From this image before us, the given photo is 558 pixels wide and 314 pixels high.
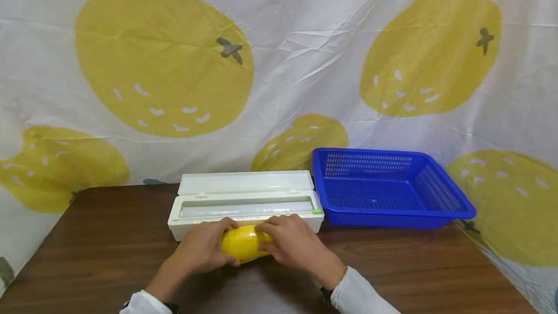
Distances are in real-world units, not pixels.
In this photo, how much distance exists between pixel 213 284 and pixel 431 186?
614mm

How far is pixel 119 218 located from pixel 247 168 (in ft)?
1.125

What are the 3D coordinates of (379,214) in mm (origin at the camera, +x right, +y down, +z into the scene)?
(242, 153, 616)

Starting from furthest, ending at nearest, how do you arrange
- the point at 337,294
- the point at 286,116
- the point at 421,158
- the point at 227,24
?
the point at 421,158, the point at 286,116, the point at 227,24, the point at 337,294

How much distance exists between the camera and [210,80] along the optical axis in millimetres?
509

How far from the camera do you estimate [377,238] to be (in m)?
0.627

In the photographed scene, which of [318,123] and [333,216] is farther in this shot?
[318,123]

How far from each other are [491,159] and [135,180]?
0.893 metres

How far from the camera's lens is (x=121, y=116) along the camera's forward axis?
20.66 inches

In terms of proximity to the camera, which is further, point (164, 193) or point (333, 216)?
point (164, 193)

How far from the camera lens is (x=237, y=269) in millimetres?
537

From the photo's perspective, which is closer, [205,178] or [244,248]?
[244,248]

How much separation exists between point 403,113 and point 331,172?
0.273 m

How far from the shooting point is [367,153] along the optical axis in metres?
0.750

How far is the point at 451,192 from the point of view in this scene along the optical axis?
0.651 m

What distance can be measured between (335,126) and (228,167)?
329 millimetres

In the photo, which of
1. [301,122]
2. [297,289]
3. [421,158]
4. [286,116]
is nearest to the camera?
[297,289]

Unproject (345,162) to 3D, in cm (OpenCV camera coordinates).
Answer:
(20.1, 1.8, 77.2)

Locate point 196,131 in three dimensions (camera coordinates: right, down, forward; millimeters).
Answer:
(-195, -66, 591)

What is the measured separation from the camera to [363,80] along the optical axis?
0.641 m

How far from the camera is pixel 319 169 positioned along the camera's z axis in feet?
2.197

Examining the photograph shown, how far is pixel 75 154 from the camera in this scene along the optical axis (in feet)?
1.897

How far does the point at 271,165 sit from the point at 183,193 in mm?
271
